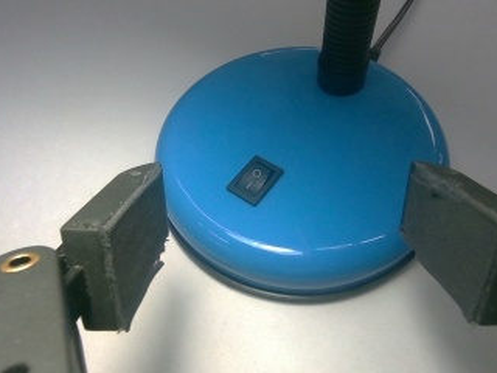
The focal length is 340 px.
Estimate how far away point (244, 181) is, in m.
0.142
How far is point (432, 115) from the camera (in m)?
0.160
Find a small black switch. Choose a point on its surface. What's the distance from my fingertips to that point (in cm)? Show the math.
Where the fingertips would meet: pixel (287, 205), depth ~ 11.2 cm
Small black switch: pixel (255, 179), depth ~ 14.2 cm
Forward = object depth - fingertip depth = 14.2 - 11.2 = 3.0 cm
Right of the fingertips ~ -1.1 cm
Down from the fingertips ~ -0.9 cm
Total distance = sqrt(forward**2 + right**2 + down**2) = sqrt(3.0**2 + (-1.1)**2 + (-0.9)**2) = 3.3 cm
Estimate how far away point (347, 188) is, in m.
0.139
